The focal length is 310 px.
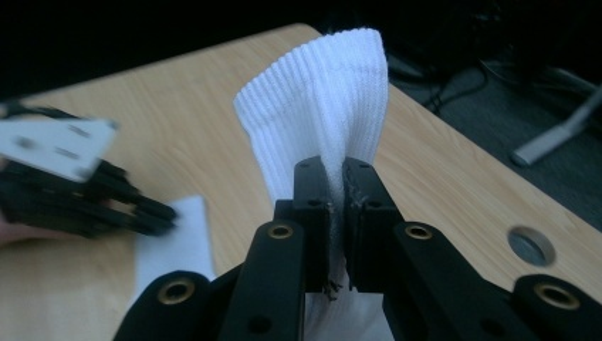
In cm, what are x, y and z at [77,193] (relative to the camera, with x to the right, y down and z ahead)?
(-19.8, 2.1, 27.1)

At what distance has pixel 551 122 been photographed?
1462mm

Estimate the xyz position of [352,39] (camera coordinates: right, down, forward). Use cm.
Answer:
(2.0, -4.9, 11.6)

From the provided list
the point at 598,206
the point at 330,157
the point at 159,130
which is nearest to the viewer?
the point at 330,157

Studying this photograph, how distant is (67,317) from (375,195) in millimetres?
312

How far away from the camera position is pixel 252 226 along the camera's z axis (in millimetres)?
332

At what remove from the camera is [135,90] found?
0.470m

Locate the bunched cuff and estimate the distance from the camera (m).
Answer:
[323, 107], 0.103 m

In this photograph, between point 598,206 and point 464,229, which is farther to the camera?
point 598,206

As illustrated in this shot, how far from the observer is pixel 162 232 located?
0.312 metres

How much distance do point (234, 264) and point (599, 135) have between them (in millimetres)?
1852

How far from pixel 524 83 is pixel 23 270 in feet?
6.702

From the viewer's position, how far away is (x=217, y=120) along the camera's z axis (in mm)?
436

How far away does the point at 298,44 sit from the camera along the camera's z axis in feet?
1.916

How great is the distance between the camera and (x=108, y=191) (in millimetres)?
285

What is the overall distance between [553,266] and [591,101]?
152.9 cm

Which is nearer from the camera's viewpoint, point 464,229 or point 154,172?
point 464,229

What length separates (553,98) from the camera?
1.579 m
